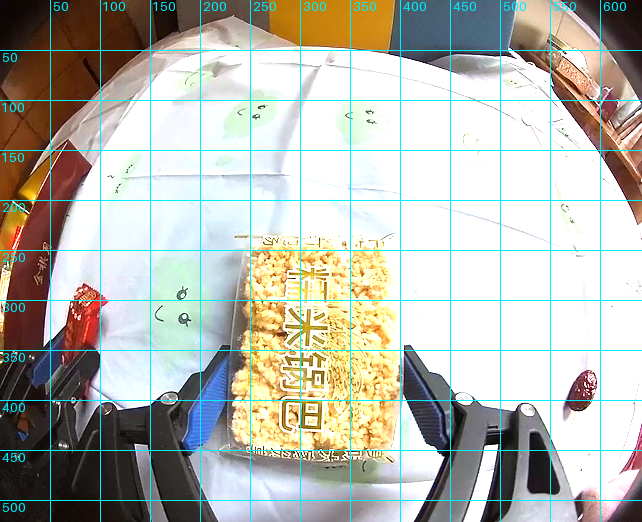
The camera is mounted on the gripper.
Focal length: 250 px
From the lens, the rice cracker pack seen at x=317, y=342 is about 9.7 centimeters away.
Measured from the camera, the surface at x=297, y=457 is 8.4 centimeters away.
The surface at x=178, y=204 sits 14.3 centimeters from the camera.
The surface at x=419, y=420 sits 7.9 centimeters from the camera.
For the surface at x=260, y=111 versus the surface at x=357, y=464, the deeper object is the surface at x=260, y=111.
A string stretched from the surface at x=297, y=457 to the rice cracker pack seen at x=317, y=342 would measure 5.2 centimeters.
